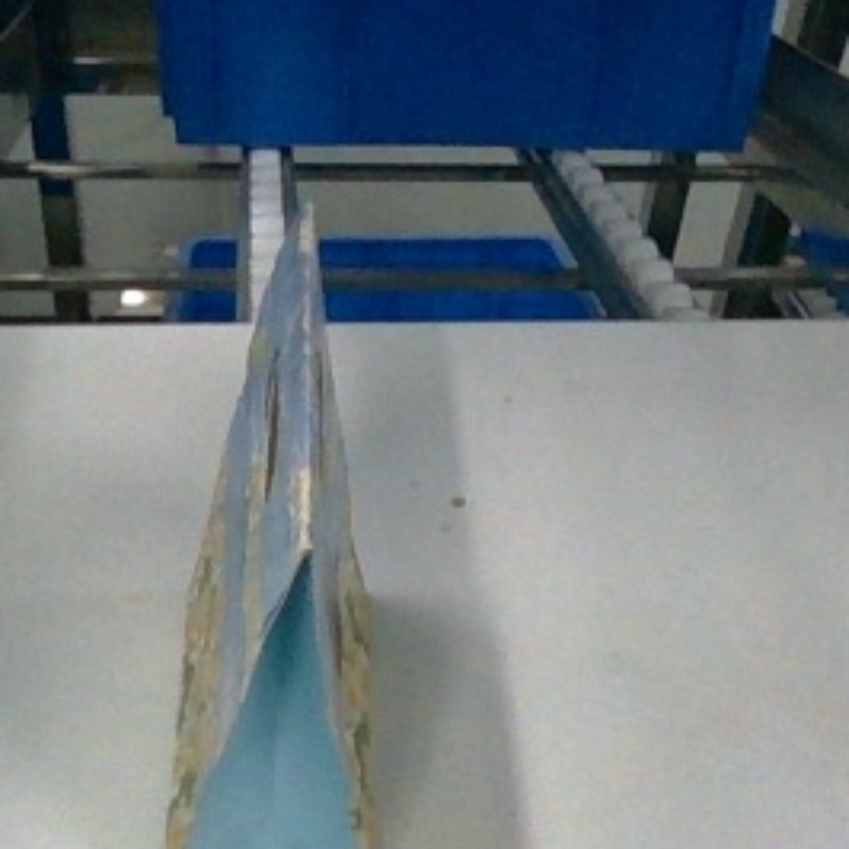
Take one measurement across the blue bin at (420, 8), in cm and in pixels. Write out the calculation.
Real size ~ 43.3 cm
Opposite edges: (157, 6), (769, 11)
Apparent size = sqrt((769 - 157)**2 + (11 - 6)**2) = 612 px
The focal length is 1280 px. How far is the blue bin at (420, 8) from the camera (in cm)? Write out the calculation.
Depth = focal length * real size / apparent size = 1280 * 43.3 / 612 = 90.6 cm
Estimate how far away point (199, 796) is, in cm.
29.5
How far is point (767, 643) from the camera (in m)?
0.419
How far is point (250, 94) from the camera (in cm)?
91.5
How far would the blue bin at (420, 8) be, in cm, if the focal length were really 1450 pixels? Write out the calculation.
Depth = focal length * real size / apparent size = 1450 * 43.3 / 612 = 102.6 cm
